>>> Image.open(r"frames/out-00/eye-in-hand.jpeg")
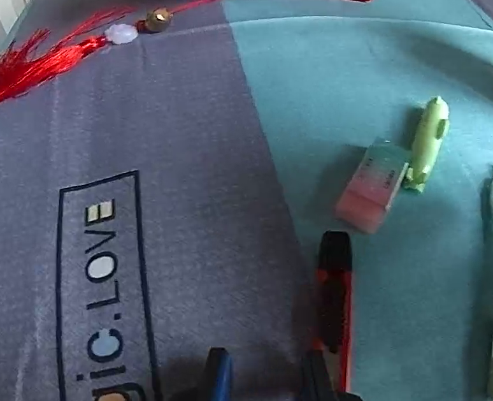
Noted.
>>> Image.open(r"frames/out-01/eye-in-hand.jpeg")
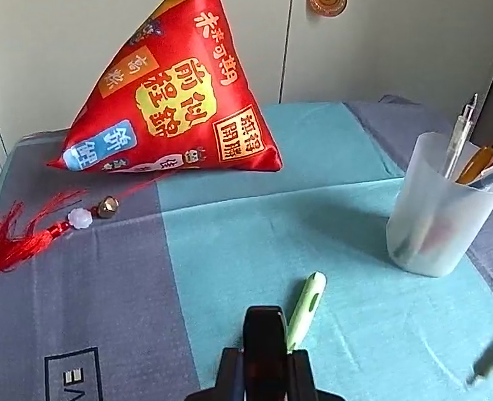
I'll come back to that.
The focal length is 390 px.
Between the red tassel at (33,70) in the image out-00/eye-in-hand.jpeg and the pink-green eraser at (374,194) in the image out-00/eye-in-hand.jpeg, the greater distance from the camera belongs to the red tassel.
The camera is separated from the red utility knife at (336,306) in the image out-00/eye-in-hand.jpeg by 5.3 inches.
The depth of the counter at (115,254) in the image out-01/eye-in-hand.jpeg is 11.5 inches.
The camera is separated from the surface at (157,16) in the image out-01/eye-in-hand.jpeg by 11.9 inches.
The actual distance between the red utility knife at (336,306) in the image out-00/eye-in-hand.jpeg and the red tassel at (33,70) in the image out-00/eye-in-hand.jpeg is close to 8.8 inches.
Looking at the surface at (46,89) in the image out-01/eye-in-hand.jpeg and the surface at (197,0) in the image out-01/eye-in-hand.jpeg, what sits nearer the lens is the surface at (197,0) in the image out-01/eye-in-hand.jpeg.
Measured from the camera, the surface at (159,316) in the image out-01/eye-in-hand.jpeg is 10.0 inches away.
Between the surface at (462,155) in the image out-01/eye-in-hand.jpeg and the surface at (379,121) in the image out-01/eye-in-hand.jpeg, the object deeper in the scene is the surface at (379,121) in the image out-01/eye-in-hand.jpeg.
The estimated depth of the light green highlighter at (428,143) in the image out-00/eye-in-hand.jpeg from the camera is 6.9 inches.
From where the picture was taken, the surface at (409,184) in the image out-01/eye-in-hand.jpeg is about 10.8 inches away.
